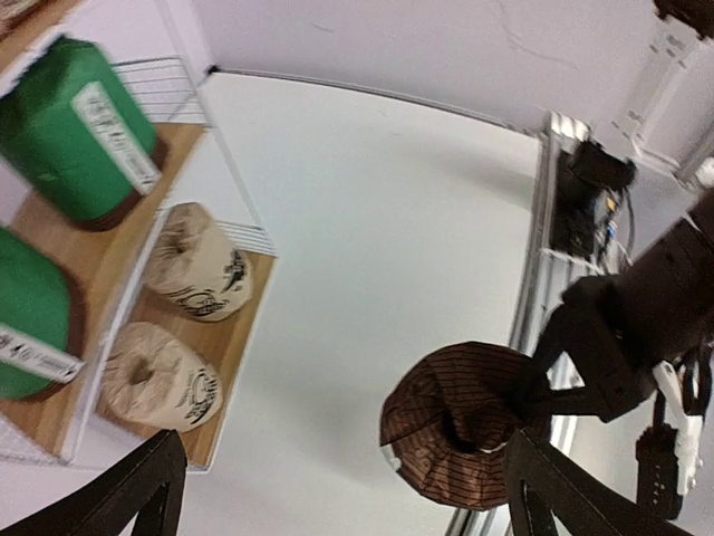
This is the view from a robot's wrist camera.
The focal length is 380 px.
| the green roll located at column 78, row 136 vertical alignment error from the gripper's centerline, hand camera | 77 mm up |
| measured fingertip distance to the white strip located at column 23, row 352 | 191 mm |
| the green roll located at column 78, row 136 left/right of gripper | left |
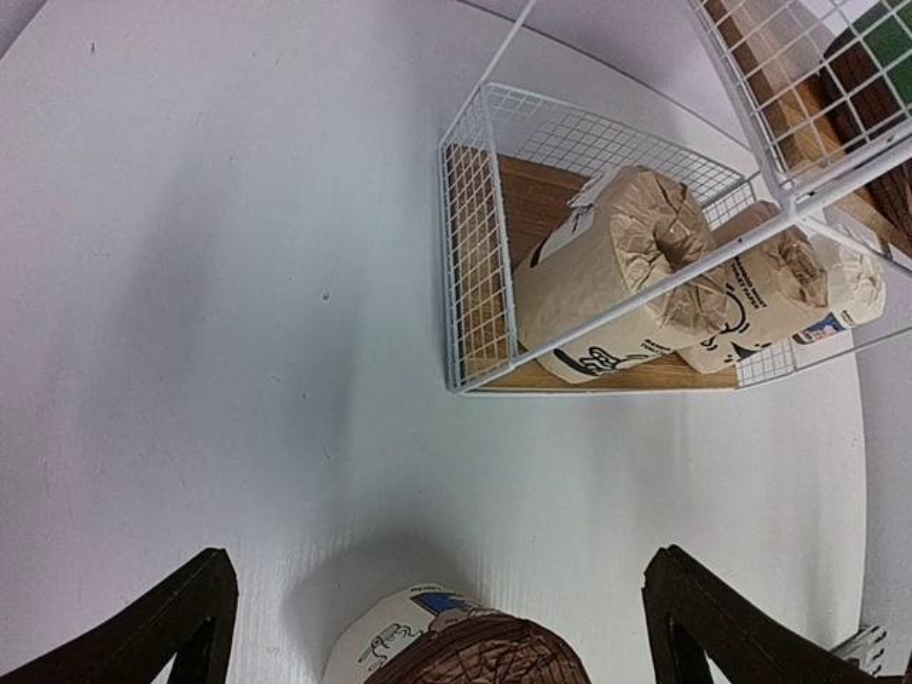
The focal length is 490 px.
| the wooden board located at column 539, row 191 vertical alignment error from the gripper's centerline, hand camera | 30 mm up |
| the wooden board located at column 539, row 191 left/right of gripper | right |
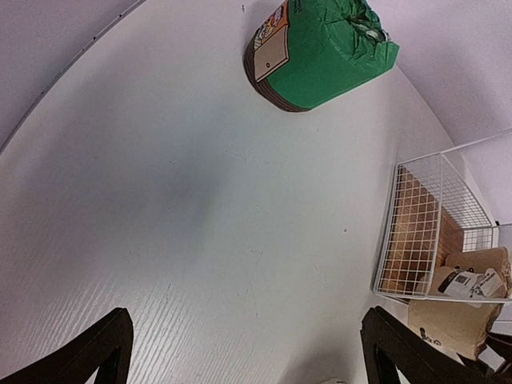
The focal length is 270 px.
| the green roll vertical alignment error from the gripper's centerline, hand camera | 105 mm up |
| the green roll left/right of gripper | right |
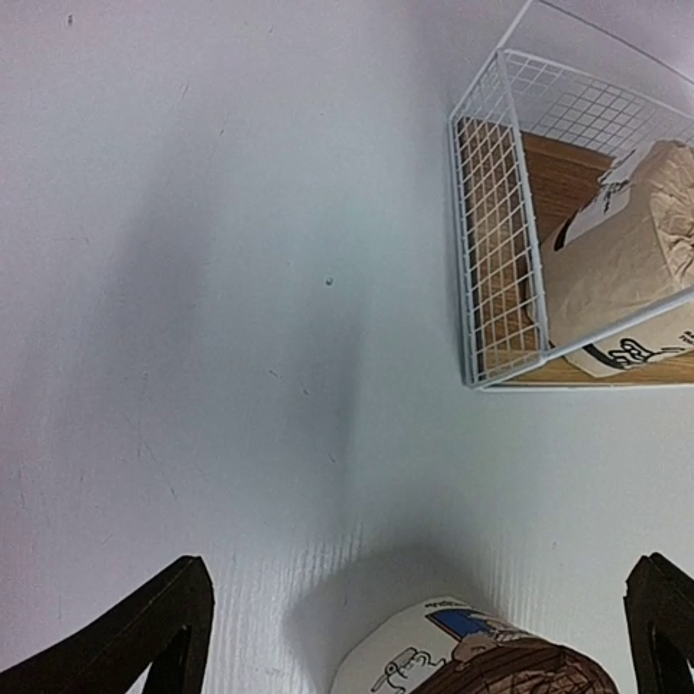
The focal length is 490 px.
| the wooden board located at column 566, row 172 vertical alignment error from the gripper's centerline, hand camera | 52 mm up |
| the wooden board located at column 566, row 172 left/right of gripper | right |
